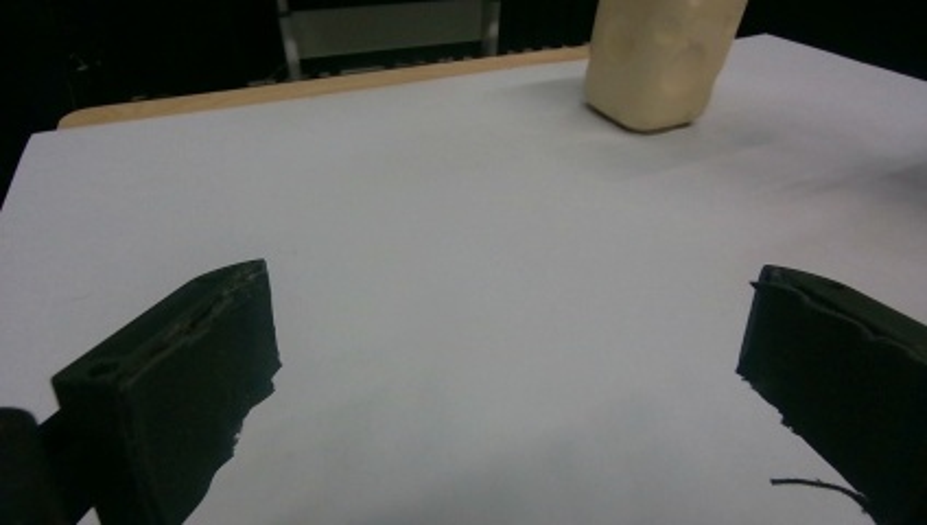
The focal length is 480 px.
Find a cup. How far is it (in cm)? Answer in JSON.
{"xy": [656, 60], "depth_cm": 33.5}
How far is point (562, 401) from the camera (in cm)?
18.7
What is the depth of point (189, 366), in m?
0.065
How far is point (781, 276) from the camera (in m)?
0.082
